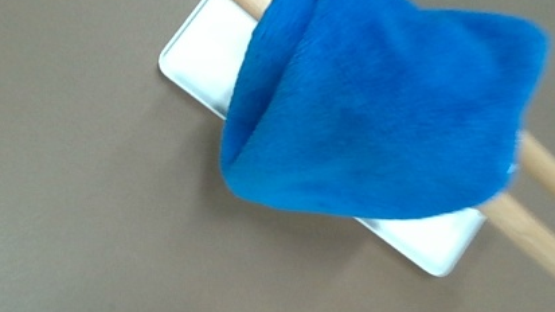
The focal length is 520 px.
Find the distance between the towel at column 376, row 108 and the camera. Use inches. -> 7.9 in
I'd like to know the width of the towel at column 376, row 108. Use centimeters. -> 11.7 cm
